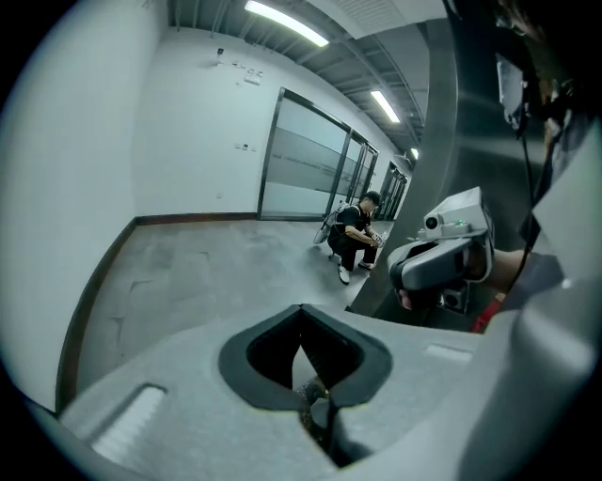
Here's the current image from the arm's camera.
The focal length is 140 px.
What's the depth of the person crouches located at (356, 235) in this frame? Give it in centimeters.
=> It's roughly 150.6 cm from the lens.
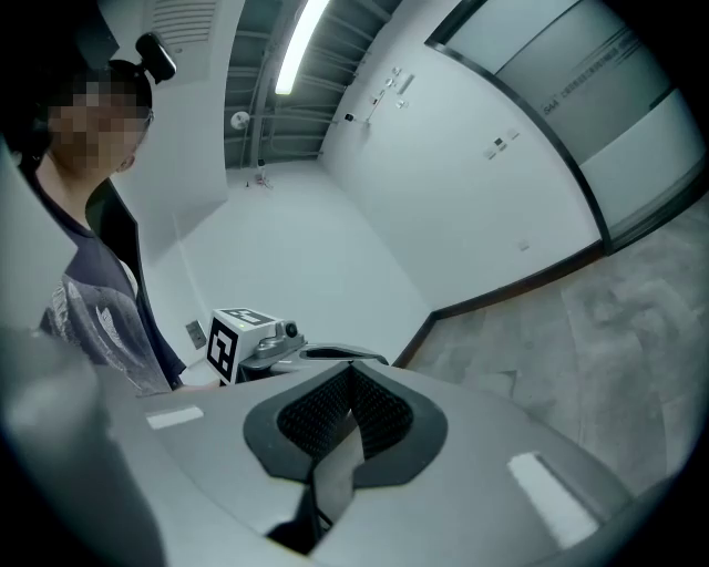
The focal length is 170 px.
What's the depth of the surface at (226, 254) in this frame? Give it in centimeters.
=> It's roughly 138.0 cm from the lens.
